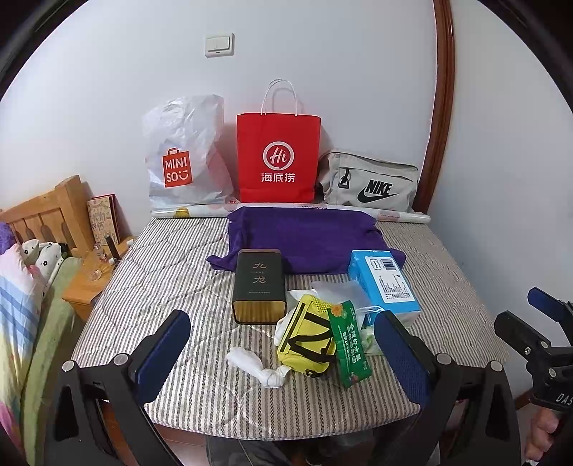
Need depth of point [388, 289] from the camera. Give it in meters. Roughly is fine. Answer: 0.33 meters
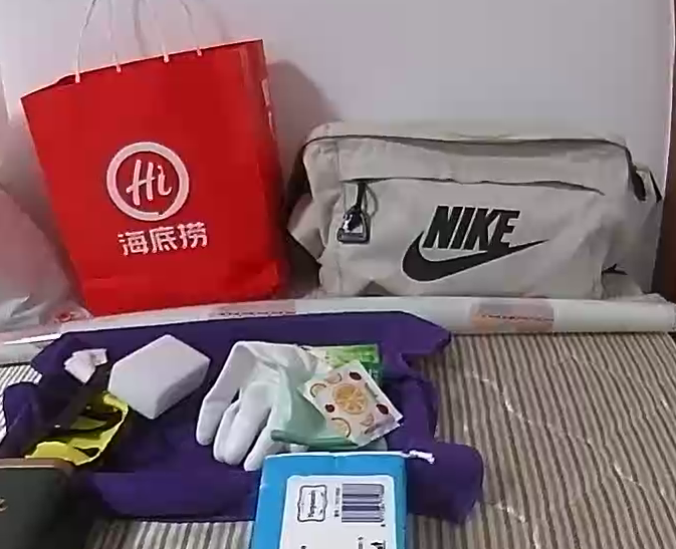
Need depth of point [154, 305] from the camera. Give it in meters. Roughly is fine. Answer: 0.66 meters
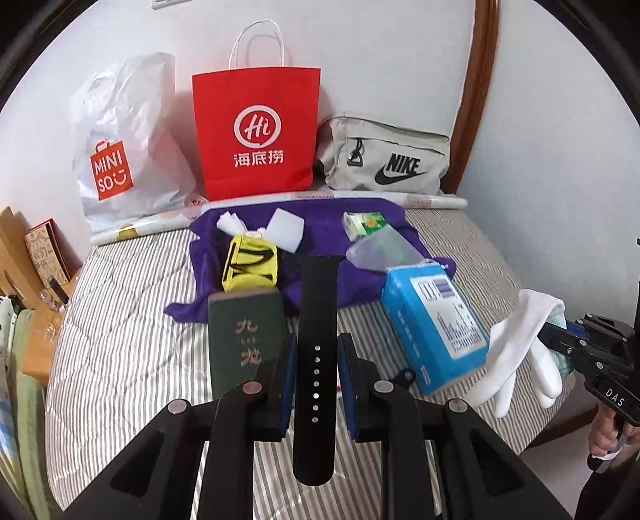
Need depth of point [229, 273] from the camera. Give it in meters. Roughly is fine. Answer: 0.30 meters
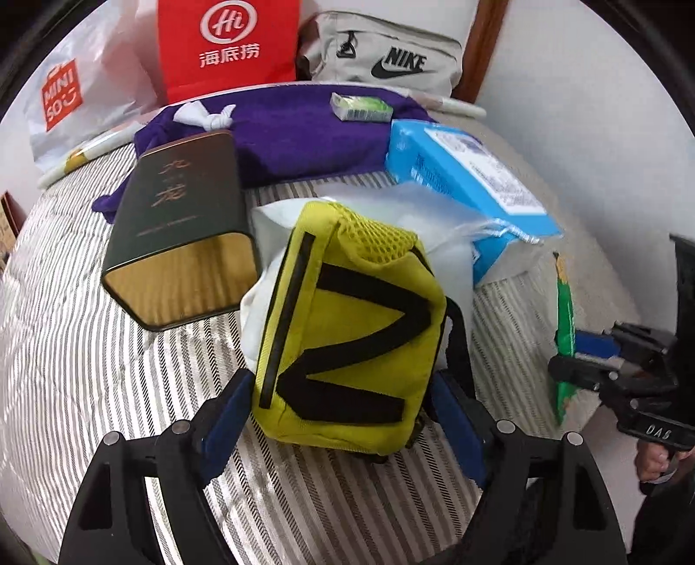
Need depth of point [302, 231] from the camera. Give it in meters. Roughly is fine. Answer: 0.11 meters
